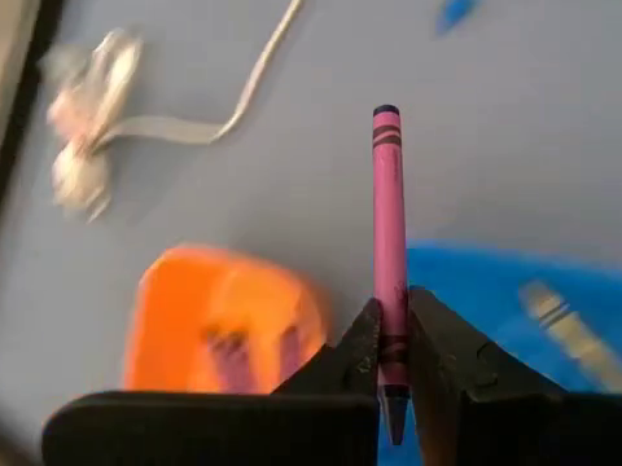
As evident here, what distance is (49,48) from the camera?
34.8cm

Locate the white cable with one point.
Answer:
[166,130]

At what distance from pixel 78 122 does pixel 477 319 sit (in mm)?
286

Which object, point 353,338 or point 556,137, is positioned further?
point 556,137

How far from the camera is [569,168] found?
0.696ft

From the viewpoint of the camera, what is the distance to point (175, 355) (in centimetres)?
27.3

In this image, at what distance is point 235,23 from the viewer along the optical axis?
28.8cm

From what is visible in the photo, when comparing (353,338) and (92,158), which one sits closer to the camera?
(353,338)

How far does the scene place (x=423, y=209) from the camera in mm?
240

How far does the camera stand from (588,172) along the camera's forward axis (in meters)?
0.209

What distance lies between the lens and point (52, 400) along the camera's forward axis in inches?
13.63

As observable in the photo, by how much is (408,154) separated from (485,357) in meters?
0.191

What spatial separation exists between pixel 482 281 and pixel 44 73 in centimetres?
36.8

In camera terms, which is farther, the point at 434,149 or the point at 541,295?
the point at 434,149

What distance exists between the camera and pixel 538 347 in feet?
0.703

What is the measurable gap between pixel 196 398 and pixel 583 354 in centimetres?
23.1

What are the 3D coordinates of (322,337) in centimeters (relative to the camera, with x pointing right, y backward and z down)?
(0.7, -23.4, 5.8)

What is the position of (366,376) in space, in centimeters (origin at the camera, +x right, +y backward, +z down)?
(0.8, -6.2, 2.1)
